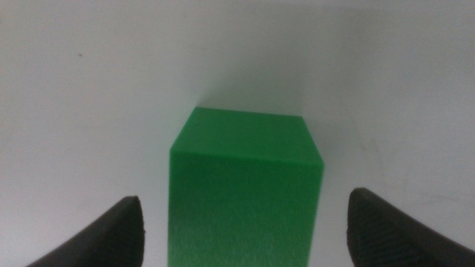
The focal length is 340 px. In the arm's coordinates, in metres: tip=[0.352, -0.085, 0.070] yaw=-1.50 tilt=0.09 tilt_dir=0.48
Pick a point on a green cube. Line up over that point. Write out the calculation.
Green cube: at (246, 163)
Where the gripper would land: (251, 215)
Error right in the image ≈ 0.000 m
Error up in the image ≈ 0.022 m
Image right, in the arm's axes = (cos(yaw), sin(yaw)) = (cos(-1.50), sin(-1.50)) = (0.071, -0.997)
Image up, in the arm's axes = (-sin(yaw), cos(yaw)) = (0.997, 0.071)
Move = error right × image right + error up × image up = 0.000 × (0.071, -0.997) + 0.022 × (0.997, 0.071) = (0.022, 0.002) m
New position = tip + move = (0.352, -0.085) + (0.022, 0.002) = (0.374, -0.083) m
Distance to move = √(0.022² + 0.002²) = 0.022 m
Lined up before moving (within 0.02 m)? 0.022 ≥ 0.02, so no
